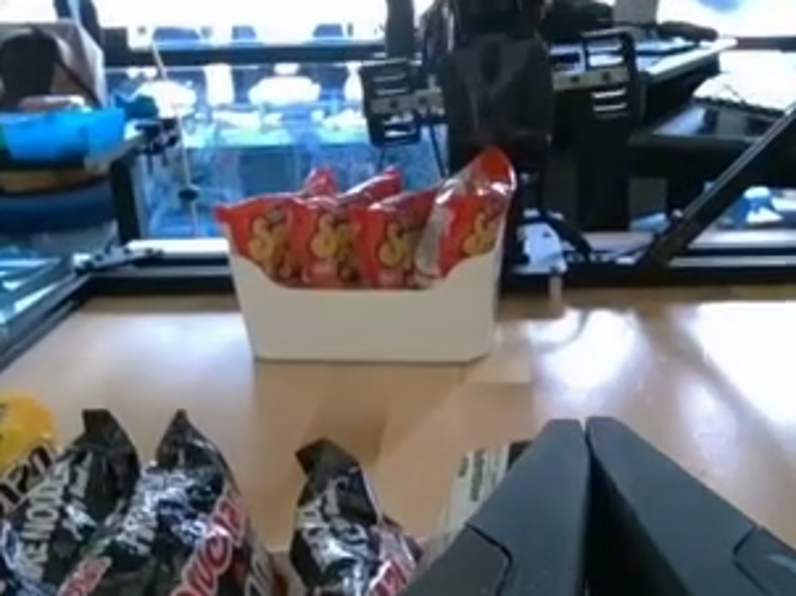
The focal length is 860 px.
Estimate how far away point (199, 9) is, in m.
3.263
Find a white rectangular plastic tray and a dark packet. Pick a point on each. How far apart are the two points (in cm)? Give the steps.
White rectangular plastic tray: pixel (417, 328), depth ~ 61.1 cm
Dark packet: pixel (351, 547), depth ~ 26.5 cm
Difference in the image plane ~ 5.8 cm
Depth difference = 61.1 - 26.5 = 34.6 cm
Distance = sqrt(difference in the image plane**2 + depth difference**2) = sqrt(5.8**2 + 34.6**2) = 35.1 cm
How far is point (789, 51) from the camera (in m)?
3.296
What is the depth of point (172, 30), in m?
3.282
